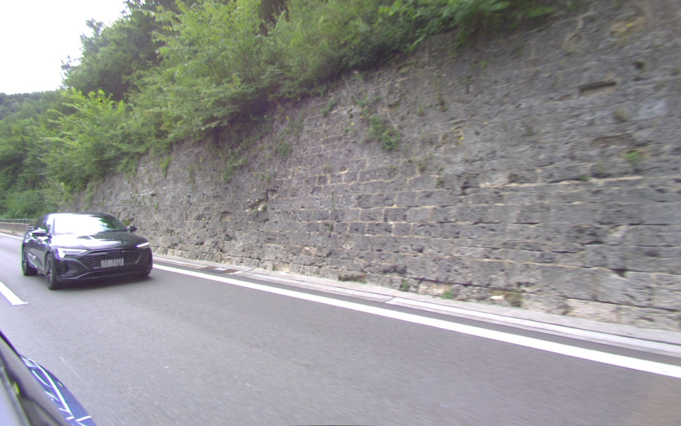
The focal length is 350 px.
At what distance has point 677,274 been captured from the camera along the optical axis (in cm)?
416

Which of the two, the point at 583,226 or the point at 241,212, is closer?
the point at 583,226

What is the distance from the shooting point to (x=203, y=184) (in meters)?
12.3

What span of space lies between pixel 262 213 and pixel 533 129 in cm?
665

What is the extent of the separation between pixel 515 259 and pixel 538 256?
1.03ft

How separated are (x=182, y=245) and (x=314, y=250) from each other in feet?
21.1

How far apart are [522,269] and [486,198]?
4.13ft

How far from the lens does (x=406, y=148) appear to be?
7.04 metres

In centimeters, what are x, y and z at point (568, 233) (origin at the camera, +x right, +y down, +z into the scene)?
(326, 29, 494)

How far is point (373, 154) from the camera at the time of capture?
25.0 feet

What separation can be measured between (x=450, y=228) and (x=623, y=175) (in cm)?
242

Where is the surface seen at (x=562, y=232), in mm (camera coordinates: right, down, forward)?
(3199, 286, 4991)

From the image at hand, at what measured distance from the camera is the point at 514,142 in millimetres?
5696

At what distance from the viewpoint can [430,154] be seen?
6.69 meters

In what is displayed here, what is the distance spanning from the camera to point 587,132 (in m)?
5.09

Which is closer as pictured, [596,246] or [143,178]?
[596,246]

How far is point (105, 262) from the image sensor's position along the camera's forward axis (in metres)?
9.05

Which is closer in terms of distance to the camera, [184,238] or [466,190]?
[466,190]

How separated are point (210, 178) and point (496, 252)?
951cm

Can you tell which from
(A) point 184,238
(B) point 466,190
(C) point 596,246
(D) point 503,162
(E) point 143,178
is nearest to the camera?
(C) point 596,246

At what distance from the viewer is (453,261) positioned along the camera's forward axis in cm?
595

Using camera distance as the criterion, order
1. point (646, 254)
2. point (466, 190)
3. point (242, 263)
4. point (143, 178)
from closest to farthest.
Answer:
point (646, 254)
point (466, 190)
point (242, 263)
point (143, 178)

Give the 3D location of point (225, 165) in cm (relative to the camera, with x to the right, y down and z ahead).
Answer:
(-356, -146, 1143)
